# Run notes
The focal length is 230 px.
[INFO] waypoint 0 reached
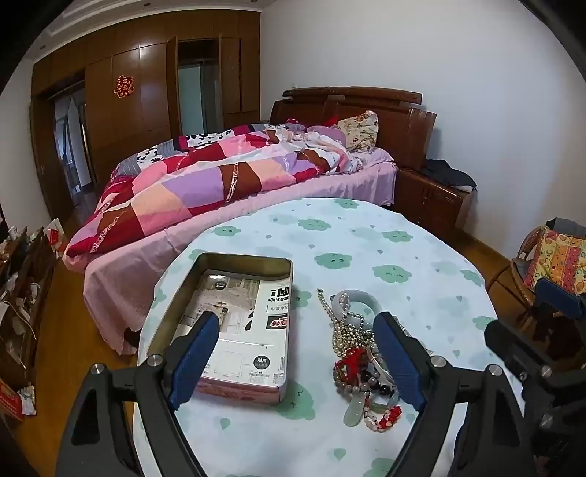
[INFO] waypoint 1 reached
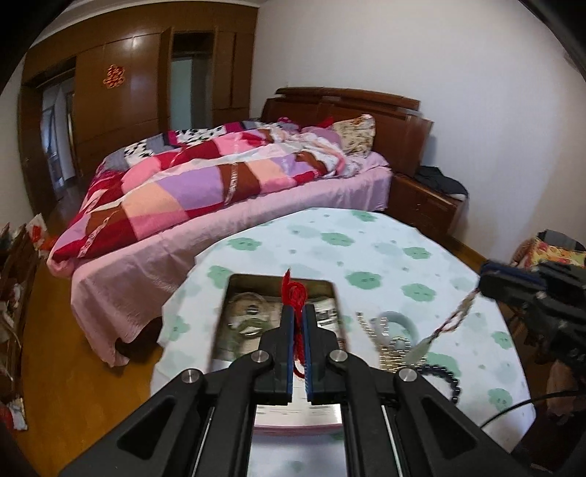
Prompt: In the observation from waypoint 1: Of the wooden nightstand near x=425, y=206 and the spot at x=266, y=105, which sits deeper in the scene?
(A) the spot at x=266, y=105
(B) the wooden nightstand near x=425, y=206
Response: A

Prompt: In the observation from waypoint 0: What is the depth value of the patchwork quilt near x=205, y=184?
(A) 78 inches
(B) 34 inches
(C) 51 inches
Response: B

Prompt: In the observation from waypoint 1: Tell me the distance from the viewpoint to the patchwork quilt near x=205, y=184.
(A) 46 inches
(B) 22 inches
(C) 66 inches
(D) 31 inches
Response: D

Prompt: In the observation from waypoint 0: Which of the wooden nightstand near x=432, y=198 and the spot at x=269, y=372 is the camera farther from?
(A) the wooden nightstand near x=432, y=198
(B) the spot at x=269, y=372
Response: A

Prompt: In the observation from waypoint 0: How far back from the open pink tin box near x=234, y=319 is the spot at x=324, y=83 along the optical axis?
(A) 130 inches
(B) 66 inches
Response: B

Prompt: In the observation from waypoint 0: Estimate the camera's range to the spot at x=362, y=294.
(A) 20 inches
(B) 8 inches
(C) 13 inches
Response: C

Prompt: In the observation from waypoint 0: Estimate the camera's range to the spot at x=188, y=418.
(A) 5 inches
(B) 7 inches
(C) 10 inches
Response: B

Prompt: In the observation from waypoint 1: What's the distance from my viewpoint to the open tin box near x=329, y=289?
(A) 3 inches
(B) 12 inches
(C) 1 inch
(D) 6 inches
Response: B

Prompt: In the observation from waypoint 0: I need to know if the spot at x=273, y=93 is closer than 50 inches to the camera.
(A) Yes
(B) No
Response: B

